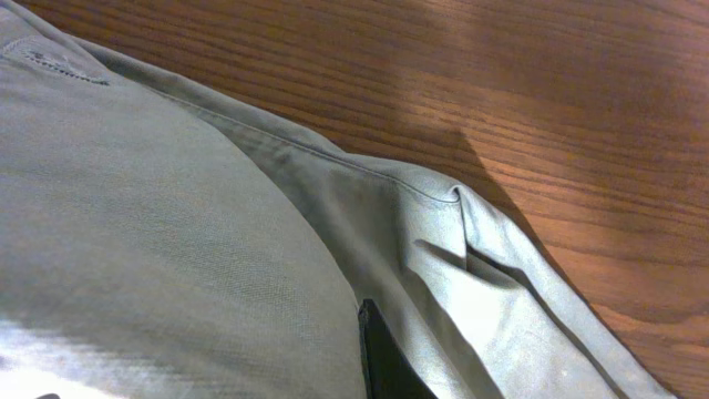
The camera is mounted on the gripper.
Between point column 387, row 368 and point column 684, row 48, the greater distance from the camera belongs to point column 684, row 48.
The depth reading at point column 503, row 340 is 22.1 cm.
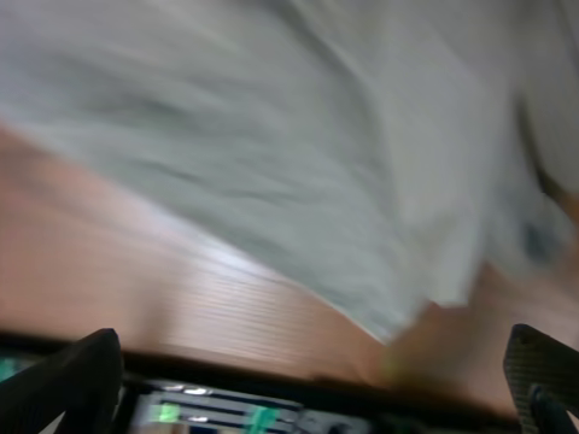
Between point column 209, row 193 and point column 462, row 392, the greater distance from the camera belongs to point column 462, row 392.
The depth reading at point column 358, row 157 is 26.5 cm.
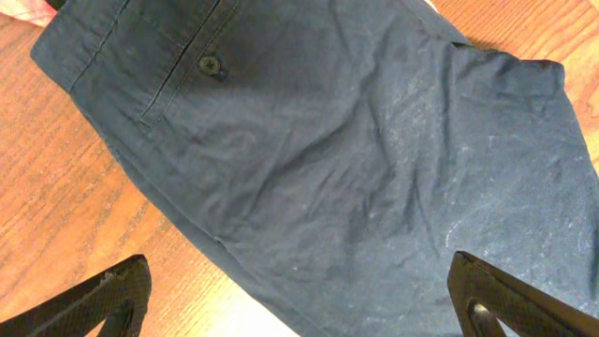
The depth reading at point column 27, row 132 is 24.9 cm.
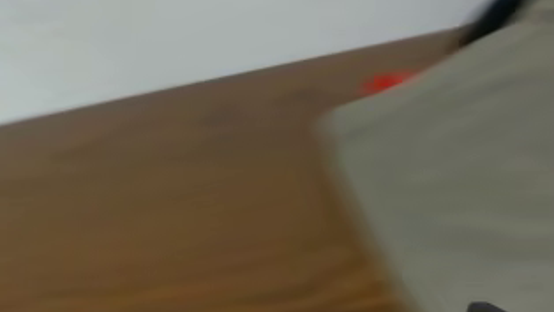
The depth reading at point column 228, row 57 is 59.0 cm.
